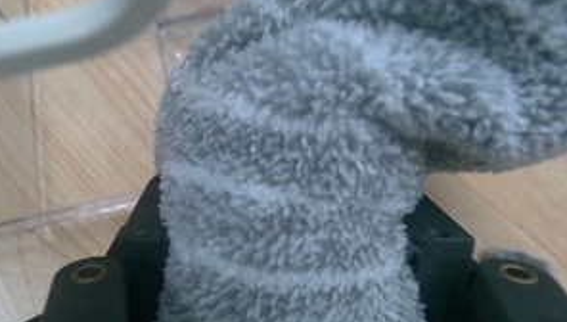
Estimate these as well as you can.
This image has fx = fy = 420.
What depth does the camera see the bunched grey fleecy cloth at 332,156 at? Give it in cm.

The camera is 6.8 centimeters from the bunched grey fleecy cloth at 332,156.

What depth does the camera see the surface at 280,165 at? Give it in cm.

The camera is 6.9 centimeters from the surface at 280,165.

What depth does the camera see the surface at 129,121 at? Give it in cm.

The camera is 16.2 centimeters from the surface at 129,121.

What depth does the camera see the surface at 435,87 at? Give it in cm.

The camera is 6.6 centimeters from the surface at 435,87.

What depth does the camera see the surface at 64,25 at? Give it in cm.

The camera is 17.7 centimeters from the surface at 64,25.

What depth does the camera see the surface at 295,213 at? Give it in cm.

The camera is 6.8 centimeters from the surface at 295,213.

